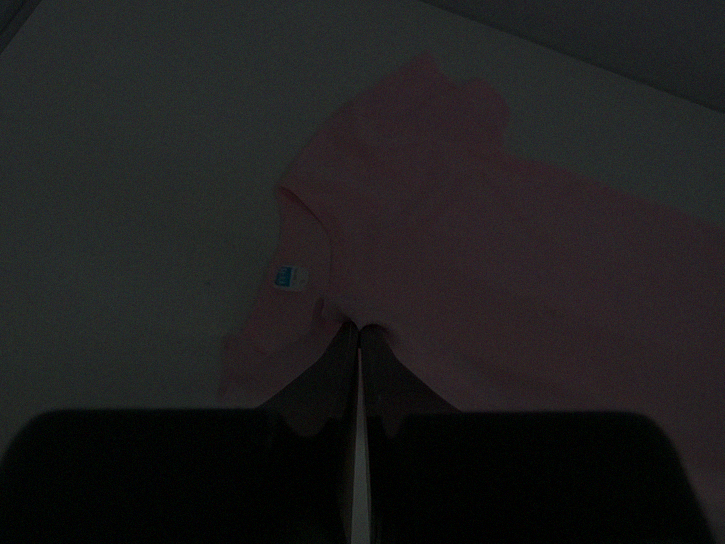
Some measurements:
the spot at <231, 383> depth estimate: 35.8 centimeters.
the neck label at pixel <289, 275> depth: 39.7 centimeters.
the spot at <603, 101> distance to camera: 56.7 centimeters.
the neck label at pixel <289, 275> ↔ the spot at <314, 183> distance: 9.8 centimeters.
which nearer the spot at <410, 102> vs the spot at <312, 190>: The spot at <312, 190>.
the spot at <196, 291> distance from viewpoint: 37.5 centimeters.
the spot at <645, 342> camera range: 45.9 centimeters.
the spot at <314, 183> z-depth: 43.2 centimeters.
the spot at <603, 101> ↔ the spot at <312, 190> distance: 41.0 centimeters.
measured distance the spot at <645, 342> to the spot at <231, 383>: 41.3 centimeters.
